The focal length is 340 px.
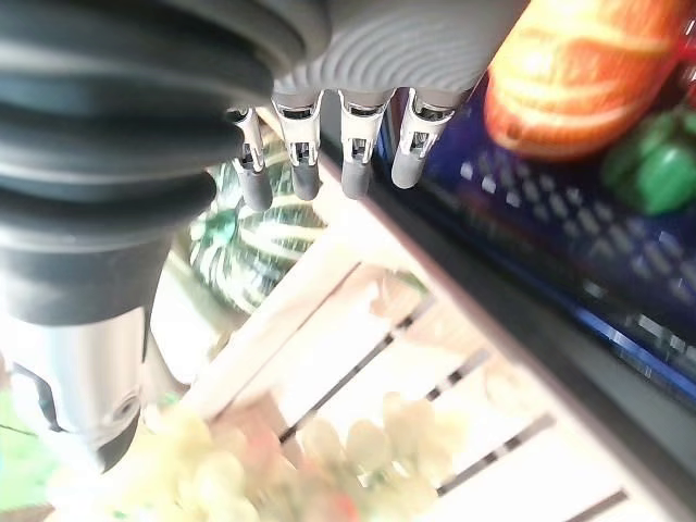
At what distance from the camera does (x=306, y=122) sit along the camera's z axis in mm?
138

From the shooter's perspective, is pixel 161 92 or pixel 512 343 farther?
pixel 512 343

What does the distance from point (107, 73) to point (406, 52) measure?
0.200ft

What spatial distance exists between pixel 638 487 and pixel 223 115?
0.199 m

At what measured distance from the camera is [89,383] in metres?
0.057

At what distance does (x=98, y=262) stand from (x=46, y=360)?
1.9 cm

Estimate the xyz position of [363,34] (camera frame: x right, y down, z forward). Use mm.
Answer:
(6, -45, 65)

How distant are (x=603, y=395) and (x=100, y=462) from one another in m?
0.163

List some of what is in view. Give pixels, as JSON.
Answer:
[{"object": "striped watermelon", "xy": [257, 245]}]

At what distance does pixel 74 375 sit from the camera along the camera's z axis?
0.180 ft

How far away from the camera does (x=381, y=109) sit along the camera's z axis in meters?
0.135

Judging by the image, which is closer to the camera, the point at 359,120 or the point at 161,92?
the point at 161,92

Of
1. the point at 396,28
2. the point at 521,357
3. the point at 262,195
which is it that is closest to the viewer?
the point at 396,28

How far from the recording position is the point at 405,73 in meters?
0.083

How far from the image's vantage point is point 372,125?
143 mm

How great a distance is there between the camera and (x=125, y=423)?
0.068 m

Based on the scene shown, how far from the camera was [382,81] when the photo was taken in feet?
0.281

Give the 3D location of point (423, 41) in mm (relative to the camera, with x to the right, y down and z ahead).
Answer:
(19, -49, 71)
